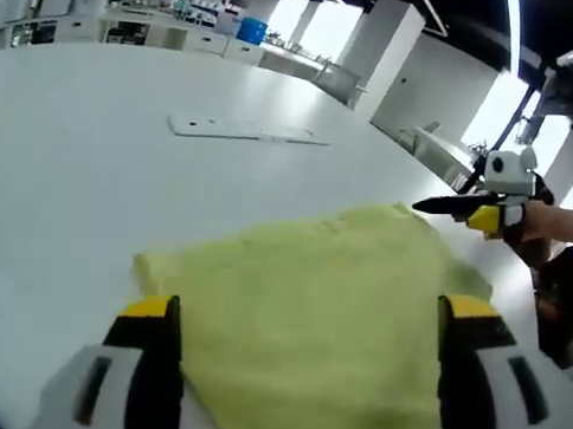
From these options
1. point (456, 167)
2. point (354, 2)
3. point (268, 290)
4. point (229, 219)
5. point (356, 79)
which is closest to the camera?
point (268, 290)

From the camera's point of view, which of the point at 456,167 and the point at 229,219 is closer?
the point at 229,219

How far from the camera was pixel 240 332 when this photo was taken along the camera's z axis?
132 millimetres

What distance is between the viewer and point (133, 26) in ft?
10.07

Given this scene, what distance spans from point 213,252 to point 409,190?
0.41 meters

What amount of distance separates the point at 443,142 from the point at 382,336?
9.717 feet

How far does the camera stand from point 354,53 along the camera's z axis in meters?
3.63

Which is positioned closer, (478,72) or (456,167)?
(456,167)

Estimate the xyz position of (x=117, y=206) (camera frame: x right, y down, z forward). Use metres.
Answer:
(-0.134, -0.004, 0.164)

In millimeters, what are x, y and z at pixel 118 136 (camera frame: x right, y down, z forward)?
(-189, -81, 222)

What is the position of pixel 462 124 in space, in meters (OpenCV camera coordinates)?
(3.217, -1.615, 3.529)

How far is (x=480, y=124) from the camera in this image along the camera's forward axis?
10.786ft

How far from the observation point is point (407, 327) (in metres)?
0.18

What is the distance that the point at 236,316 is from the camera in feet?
0.46

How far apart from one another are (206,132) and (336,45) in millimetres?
5703

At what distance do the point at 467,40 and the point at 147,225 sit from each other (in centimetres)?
549.2

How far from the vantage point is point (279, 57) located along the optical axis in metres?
2.40

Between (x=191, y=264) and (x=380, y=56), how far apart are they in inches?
173.16

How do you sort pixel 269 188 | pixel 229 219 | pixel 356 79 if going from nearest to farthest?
pixel 229 219 < pixel 269 188 < pixel 356 79

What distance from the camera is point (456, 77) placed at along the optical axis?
11.039 feet

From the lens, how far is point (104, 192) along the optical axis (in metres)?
0.17

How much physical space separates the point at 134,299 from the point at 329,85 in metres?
3.00

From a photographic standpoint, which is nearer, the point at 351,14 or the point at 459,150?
the point at 459,150
